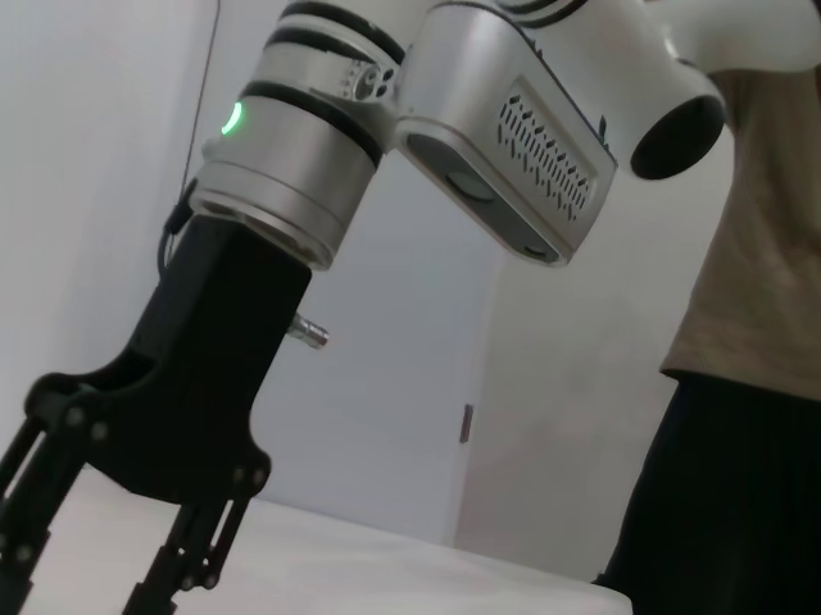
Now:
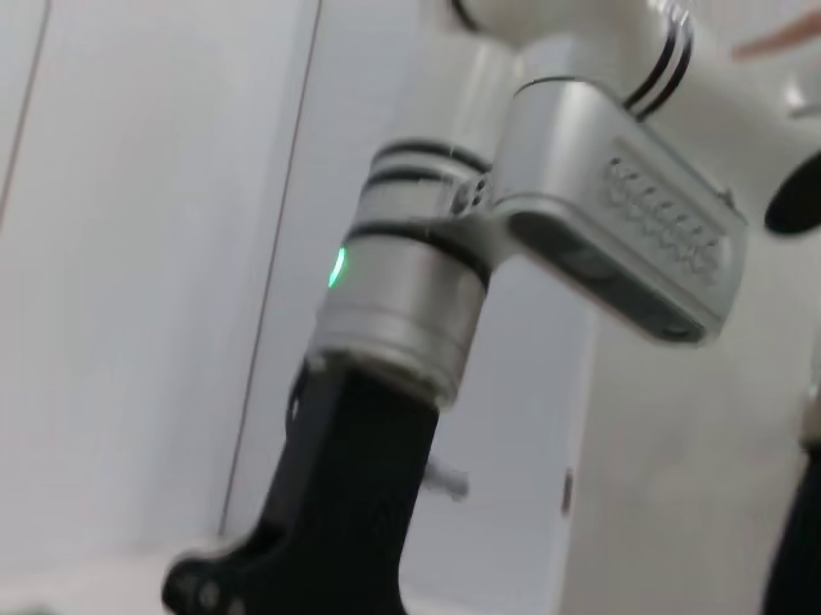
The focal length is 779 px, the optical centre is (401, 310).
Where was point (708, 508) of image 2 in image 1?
[607, 436]
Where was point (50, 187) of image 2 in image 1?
out of view
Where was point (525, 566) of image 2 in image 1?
[422, 483]
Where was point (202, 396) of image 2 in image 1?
[104, 314]
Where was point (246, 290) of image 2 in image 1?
[153, 208]
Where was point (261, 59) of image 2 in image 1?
out of view
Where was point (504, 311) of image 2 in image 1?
[413, 240]
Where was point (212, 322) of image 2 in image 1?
[115, 239]
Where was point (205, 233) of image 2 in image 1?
[108, 147]
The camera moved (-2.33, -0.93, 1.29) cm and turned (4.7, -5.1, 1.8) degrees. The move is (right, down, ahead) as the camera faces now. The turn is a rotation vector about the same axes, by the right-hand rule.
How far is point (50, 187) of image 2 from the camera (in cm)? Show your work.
In image 1: out of view, so can't triangulate
Estimated depth ≈ 61.2 cm
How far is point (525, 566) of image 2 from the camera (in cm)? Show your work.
In image 1: (422, 483)
Lens distortion: small
Corrected for the turn = (422, 483) rotated by (-4.7, 5.1, -1.8) degrees = (500, 551)
Parallax in x = 500 - 525 = -25 px
Pixels from centre = 500 - 401 = 99 px
Depth = (focal length * move right - pixels from centre * move ahead) / parallax = (779 * (-2.33) - 99 * 1.29) / (-25) = (-1815.07 - 127.71) / (-25) = -1942.78 / (-25) = 77.7 cm
